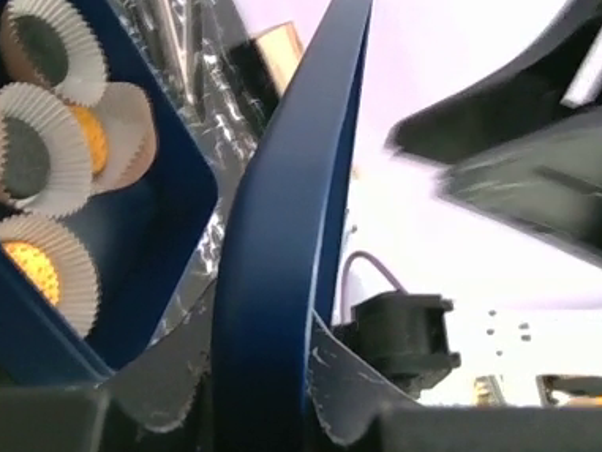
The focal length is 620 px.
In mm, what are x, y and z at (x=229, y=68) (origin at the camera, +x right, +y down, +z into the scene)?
(-74, -163, 633)

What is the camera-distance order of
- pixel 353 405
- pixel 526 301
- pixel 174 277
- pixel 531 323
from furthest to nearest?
pixel 526 301
pixel 531 323
pixel 174 277
pixel 353 405

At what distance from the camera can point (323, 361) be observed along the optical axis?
0.10 meters

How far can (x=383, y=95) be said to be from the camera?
73.9 cm

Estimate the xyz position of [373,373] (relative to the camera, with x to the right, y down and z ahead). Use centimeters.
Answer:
(1.0, 2.1, 9.0)

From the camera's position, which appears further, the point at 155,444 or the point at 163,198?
the point at 163,198

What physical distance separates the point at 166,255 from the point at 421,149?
197mm

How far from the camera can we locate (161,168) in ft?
1.45

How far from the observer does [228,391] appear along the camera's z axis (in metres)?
0.08

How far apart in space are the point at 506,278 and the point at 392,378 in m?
0.79

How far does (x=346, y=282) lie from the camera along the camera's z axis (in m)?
0.74

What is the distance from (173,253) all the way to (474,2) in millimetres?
454

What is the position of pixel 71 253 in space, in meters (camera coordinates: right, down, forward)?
(-0.129, 0.016, 0.340)

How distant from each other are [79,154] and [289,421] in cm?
31.8

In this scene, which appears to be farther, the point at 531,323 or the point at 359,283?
the point at 359,283

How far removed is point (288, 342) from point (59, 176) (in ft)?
1.03

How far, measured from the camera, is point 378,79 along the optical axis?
73.0 cm

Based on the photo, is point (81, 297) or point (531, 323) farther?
point (531, 323)

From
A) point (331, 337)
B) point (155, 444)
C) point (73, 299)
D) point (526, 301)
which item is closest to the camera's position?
point (155, 444)

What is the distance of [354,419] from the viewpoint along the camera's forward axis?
0.230ft

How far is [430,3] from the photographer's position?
67.3cm

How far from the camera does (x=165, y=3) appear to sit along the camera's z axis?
531 mm
